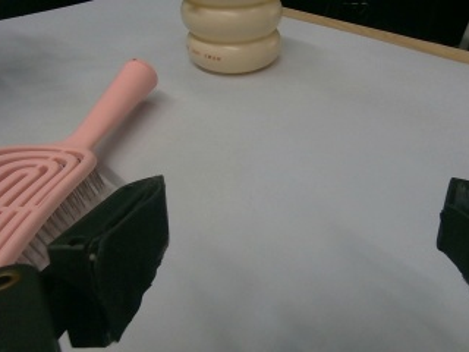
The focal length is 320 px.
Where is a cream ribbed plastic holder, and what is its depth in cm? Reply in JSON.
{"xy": [233, 38], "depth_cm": 30.2}
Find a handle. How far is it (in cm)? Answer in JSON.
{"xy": [134, 84], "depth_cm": 25.3}
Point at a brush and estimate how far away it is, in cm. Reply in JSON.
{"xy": [24, 181], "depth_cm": 16.8}
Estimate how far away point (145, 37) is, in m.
0.408
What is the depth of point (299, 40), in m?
0.402
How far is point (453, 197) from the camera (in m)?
0.082
